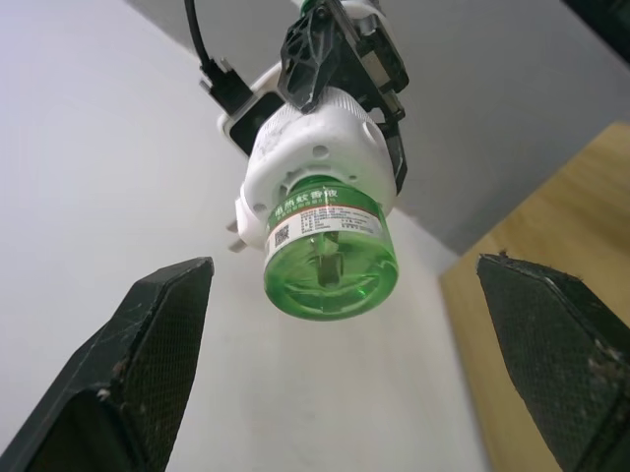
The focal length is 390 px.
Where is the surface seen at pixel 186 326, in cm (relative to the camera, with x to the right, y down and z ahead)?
(-2.7, 1.9, 8.1)

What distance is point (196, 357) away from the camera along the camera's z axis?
8.8 cm

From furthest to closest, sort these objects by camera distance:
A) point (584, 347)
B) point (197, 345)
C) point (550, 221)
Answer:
point (550, 221), point (197, 345), point (584, 347)

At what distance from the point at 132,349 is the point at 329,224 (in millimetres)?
64

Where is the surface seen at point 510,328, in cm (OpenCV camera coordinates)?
(4.4, 2.2, 8.7)

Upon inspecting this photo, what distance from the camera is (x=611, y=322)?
0.065 meters

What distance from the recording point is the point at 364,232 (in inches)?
4.44

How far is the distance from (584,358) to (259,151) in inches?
4.49

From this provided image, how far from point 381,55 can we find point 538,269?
0.137m

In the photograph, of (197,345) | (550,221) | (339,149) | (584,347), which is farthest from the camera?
(550,221)

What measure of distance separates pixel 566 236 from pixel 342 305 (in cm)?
41.7

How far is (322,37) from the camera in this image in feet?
0.478

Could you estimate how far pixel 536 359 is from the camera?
3.02 inches

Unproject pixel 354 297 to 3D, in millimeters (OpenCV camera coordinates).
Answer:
(13, 21, 127)

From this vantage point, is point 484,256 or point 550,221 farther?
point 550,221

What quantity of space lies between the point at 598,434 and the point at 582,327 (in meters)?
0.017

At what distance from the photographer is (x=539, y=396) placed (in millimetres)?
76

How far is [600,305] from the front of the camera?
69mm

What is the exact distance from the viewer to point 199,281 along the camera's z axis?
3.55 inches

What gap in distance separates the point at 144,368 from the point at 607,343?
7.5 cm

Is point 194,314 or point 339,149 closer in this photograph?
point 194,314

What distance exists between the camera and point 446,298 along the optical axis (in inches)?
21.95

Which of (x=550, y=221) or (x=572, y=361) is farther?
(x=550, y=221)
